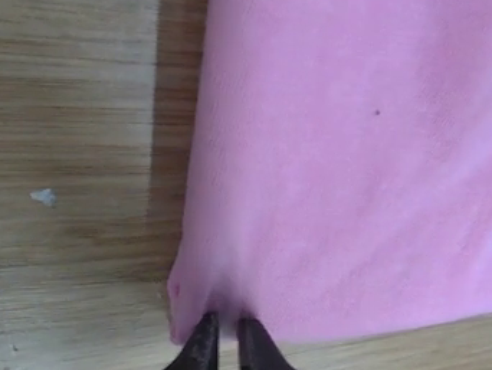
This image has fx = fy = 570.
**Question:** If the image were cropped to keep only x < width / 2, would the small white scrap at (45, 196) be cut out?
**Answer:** No

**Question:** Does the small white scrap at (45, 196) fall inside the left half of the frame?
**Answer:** Yes

